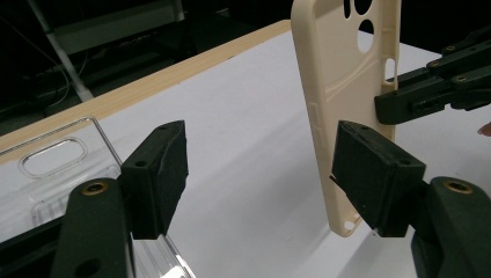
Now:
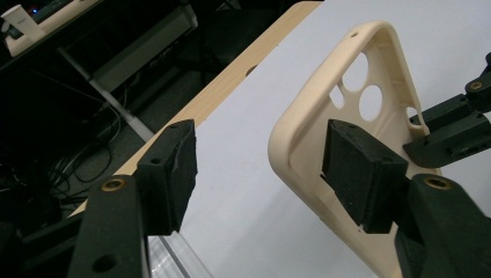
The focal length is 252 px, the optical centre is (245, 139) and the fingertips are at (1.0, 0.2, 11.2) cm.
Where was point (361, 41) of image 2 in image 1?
out of view
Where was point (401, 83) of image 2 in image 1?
[391, 30]
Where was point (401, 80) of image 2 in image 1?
[392, 27]
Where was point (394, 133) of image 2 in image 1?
[371, 81]
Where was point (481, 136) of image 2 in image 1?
[436, 94]
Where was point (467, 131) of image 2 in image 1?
[427, 88]
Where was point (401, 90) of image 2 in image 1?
[387, 40]
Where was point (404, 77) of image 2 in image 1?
[396, 24]
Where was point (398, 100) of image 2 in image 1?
[382, 50]
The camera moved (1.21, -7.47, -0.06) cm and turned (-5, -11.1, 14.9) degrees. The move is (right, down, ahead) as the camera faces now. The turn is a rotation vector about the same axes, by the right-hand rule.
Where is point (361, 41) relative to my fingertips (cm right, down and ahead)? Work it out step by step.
Match in image 1: out of view, so can't triangulate
Estimated depth ≈ 10.9 cm
Right of the camera = (x - centre x) * depth / focal length = (361 - 245) * 10.9 / 252 = 5.0 cm
Down from the camera = (y - centre y) * depth / focal length = (41 - 139) * 10.9 / 252 = -4.2 cm
From the fingertips = (right, down, depth) - fingertips = (5.0, -4.2, 10.9) - (1.0, 0.2, 11.2) = (4.0, -4.4, -0.3) cm
Between the fingers? no
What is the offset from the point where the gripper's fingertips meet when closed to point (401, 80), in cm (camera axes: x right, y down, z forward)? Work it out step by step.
Match in image 1: (392, 27)
Lens distortion: small
Corrected for the turn = (392, 27) rotated by (5, 11.1, -14.9) degrees = (431, -67)
Shift in y = -67 - 80 = -147 px
Pixels from centre = -67 - 139 = -206 px
Depth = (focal length * move down - pixels from centre * move ahead) / shift = (252 * (-7.47) - (-206) * (-0.06)) / (-147) = (-1882.44 - 12.36) / (-147) = -1894.8 / (-147) = 12.9 cm
Right of the camera = (x - centre x) * depth / focal length = (401 - 245) * 12.9 / 252 = 8.0 cm
Down from the camera = (y - centre y) * depth / focal length = (80 - 139) * 12.9 / 252 = -3.0 cm
From the fingertips = (right, down, depth) - fingertips = (8.0, -3.0, 12.9) - (1.0, 0.2, 11.2) = (7.0, -3.2, 1.7) cm
Between the fingers? no
